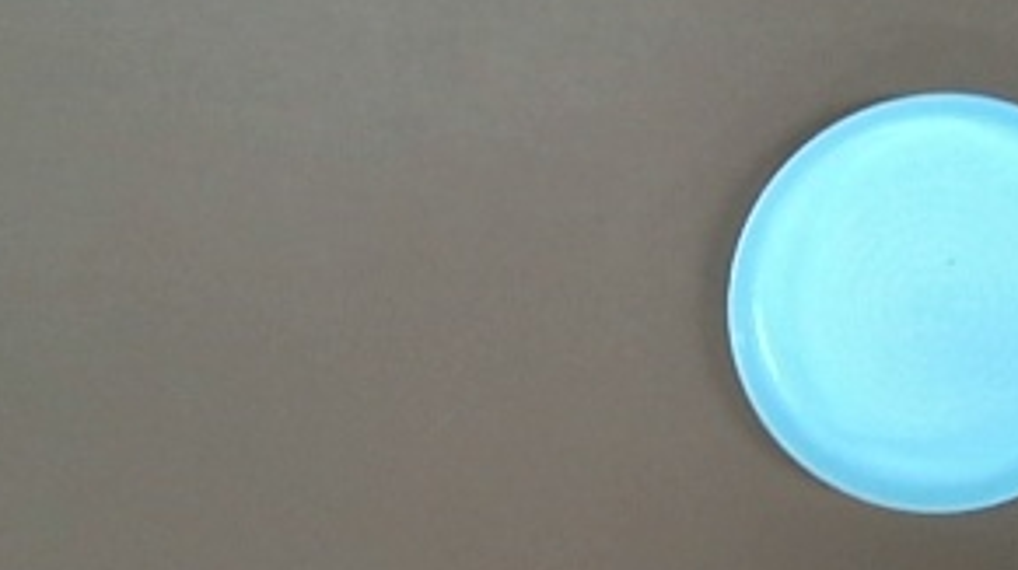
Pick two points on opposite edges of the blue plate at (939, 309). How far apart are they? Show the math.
Actual size ≈ 18.6 cm
Edges: (941, 96), (941, 512)
Size in the image = 512 - 96 = 416 px
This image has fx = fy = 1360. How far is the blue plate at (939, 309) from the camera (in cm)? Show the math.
Depth = focal length × actual size / size in the image = 1360 × 18.6 / 416 = 60.8 cm
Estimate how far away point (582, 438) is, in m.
0.642
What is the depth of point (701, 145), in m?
0.616
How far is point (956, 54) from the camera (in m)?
0.599
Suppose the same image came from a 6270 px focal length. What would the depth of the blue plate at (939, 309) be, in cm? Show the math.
Depth = focal length × actual size / size in the image = 6270 × 18.6 / 416 = 280.3 cm
